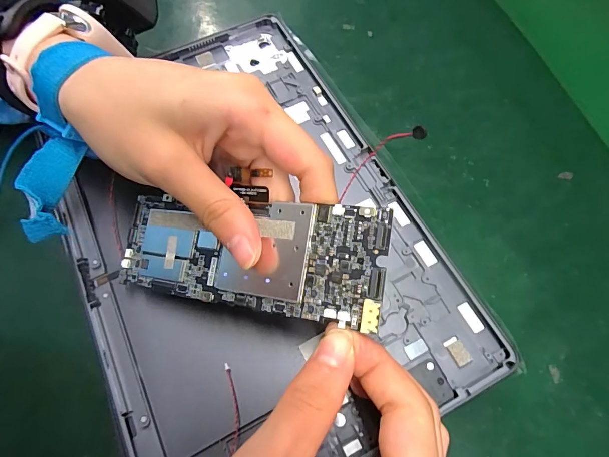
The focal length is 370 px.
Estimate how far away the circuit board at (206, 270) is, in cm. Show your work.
Edge pixels: (128, 236), (386, 272)
Real size ≈ 10.9 cm
Apparent size = √((386 - 128)² + (272 - 236)²) = 260 px
Depth = focal length × real size / apparent size = 370 × 10.9 / 260 = 15.5 cm
